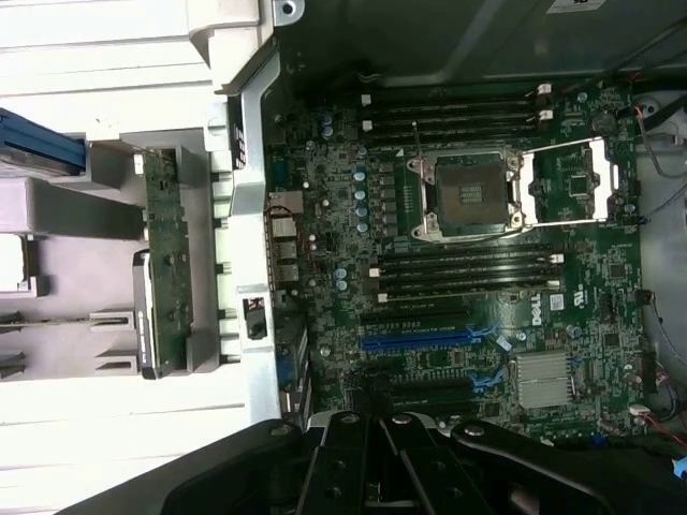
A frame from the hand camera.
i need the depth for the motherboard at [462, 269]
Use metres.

approximately 0.349 m

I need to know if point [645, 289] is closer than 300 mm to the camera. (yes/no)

no

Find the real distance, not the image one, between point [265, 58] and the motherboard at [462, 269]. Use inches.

approximately 8.8 in

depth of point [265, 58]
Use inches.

approximately 8.2 in

